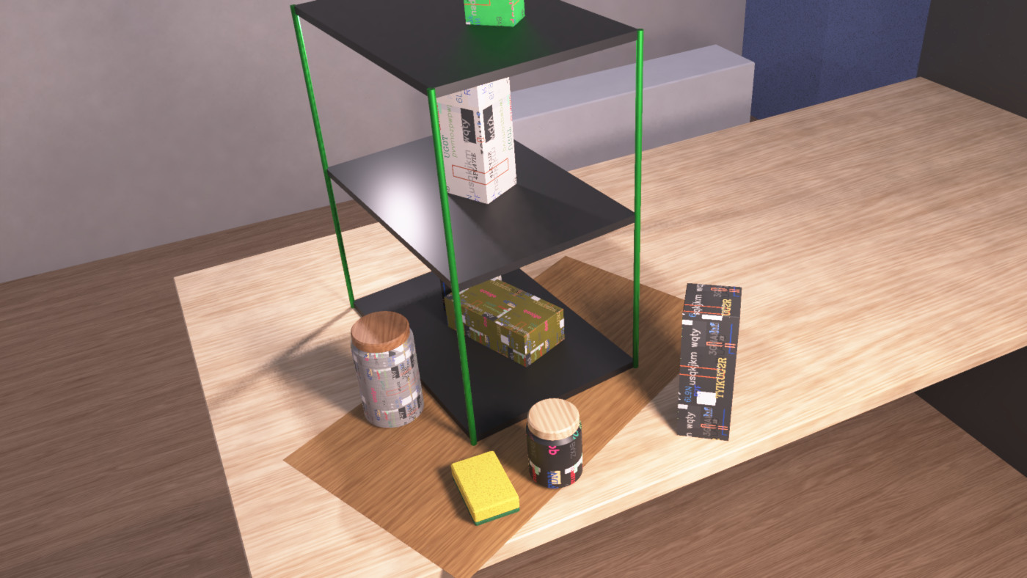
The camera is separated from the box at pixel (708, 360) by 1.11 metres.
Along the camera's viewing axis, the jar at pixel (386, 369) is 1.18 metres out.
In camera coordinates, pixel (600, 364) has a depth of 1.31 metres.
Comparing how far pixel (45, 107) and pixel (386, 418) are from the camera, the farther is pixel (45, 107).
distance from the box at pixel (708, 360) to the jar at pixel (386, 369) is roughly 0.41 metres
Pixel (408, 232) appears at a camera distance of 1.18 metres.
